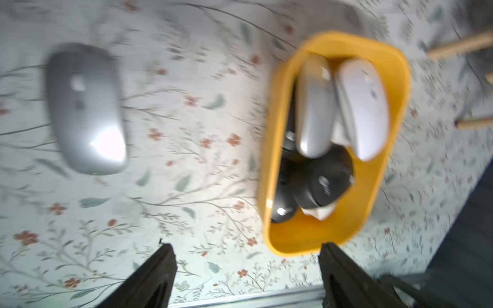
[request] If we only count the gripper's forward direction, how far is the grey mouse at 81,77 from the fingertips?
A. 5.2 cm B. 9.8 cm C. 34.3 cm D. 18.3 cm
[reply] B
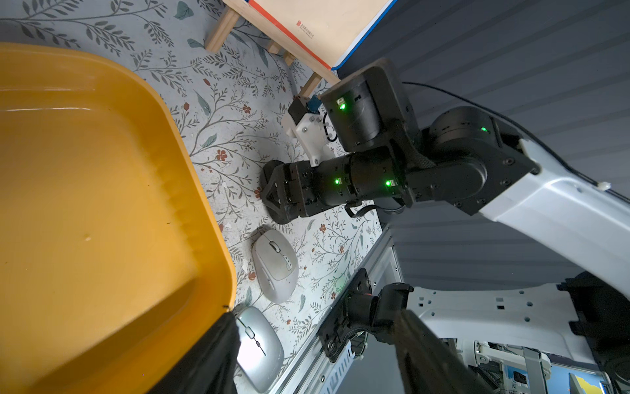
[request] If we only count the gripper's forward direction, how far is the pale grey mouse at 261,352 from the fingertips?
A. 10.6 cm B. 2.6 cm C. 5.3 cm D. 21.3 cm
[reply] A
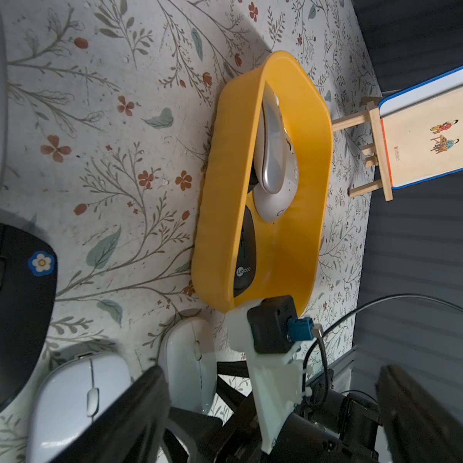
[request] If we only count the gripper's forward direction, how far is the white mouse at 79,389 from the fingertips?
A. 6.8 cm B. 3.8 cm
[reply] B
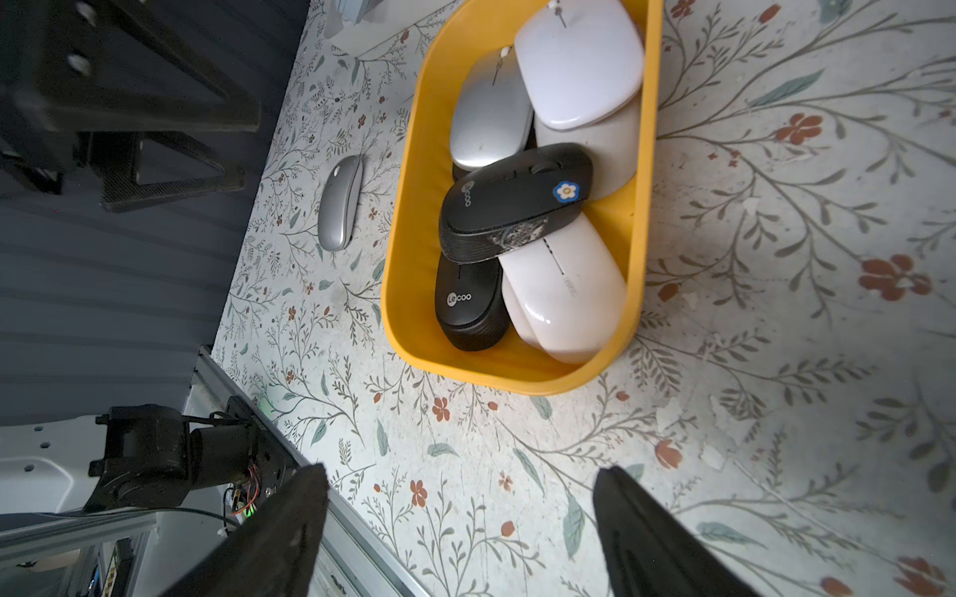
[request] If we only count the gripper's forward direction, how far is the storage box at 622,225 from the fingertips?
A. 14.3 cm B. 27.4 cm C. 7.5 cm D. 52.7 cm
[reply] A
